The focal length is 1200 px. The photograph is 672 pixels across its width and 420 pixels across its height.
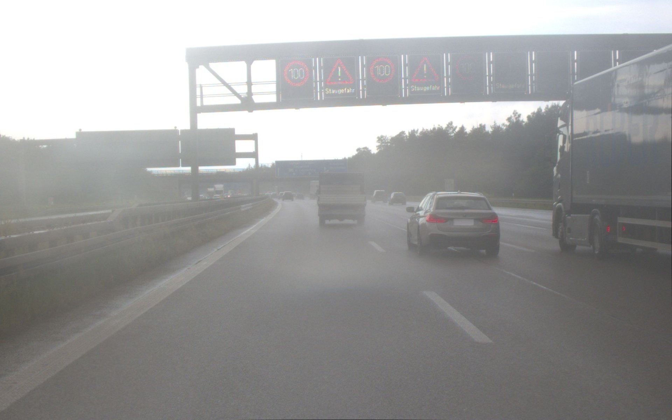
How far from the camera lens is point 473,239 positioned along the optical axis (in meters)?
25.5

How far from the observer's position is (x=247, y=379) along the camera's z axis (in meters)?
9.45

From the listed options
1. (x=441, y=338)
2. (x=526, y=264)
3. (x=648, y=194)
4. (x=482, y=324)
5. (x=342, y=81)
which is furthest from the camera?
(x=342, y=81)

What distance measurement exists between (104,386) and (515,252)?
17.3m

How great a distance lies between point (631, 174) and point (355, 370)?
15.2 meters

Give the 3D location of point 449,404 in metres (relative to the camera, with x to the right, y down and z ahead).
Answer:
(0.81, 1.40, 8.47)

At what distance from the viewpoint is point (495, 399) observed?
28.4 feet

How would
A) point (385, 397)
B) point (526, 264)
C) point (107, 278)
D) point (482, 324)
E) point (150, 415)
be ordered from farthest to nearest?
point (526, 264), point (107, 278), point (482, 324), point (385, 397), point (150, 415)

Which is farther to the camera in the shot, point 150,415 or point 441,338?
point 441,338

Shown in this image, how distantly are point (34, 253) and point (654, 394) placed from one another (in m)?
10.2

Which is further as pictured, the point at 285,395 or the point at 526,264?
the point at 526,264

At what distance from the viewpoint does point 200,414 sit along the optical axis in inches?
318

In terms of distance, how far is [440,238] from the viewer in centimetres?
2550

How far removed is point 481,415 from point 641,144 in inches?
652

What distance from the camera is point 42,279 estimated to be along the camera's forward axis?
51.6 ft

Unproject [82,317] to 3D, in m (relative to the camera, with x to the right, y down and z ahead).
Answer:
(-2.98, 1.31, 14.20)

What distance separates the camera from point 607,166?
2432 cm

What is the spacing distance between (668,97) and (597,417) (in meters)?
14.8

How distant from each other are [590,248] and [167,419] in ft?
58.0

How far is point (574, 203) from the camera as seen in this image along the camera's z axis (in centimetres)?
2450

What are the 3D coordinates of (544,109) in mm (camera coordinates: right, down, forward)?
(9350, -4281, 53343)

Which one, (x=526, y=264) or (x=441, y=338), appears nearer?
(x=441, y=338)

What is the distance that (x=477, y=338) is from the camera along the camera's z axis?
12.2 m
